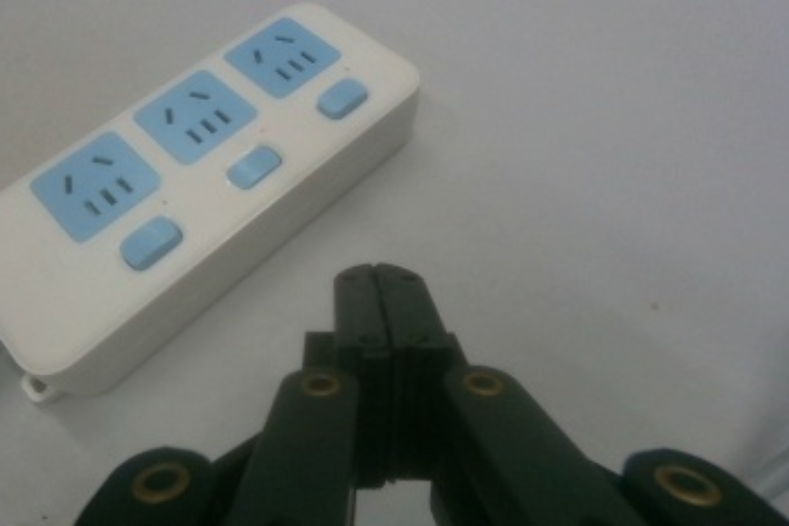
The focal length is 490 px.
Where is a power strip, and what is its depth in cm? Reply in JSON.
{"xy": [107, 247], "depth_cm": 15.3}
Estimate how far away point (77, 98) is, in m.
0.222
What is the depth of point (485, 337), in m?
0.169
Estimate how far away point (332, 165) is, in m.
0.172
